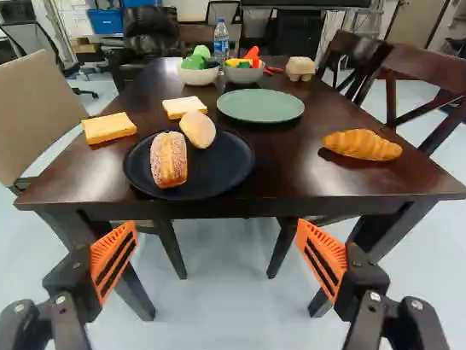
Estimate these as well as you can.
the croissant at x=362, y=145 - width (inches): 2.2
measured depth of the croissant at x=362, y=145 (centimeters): 37.3
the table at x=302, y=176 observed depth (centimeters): 34.9
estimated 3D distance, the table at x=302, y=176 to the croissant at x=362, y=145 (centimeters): 13.7
